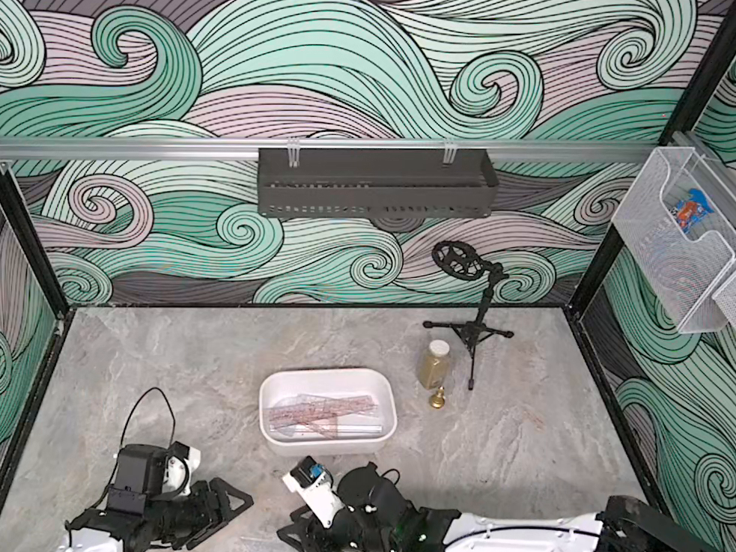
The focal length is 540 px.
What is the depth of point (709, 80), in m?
0.866
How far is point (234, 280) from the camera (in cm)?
121.5
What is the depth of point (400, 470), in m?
0.971
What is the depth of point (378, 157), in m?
0.960
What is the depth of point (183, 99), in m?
0.927
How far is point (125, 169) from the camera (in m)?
1.024
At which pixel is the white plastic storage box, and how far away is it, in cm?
(318, 411), 103.9 cm
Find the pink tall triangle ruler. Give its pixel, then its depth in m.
(326, 427), 1.026 m
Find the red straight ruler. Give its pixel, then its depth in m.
(305, 408), 1.046 m
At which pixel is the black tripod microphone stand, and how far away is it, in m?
(463, 261), 0.985 m
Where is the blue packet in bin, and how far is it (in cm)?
(696, 205), 84.9 cm
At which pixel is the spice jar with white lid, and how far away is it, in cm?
(434, 362), 103.2 cm
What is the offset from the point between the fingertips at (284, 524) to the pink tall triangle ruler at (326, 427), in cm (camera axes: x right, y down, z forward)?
7.5, -11.9, 20.1
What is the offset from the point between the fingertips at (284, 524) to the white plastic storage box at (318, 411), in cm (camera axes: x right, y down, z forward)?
6.2, -14.7, 21.4
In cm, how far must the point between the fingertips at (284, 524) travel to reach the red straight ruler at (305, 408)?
27.1
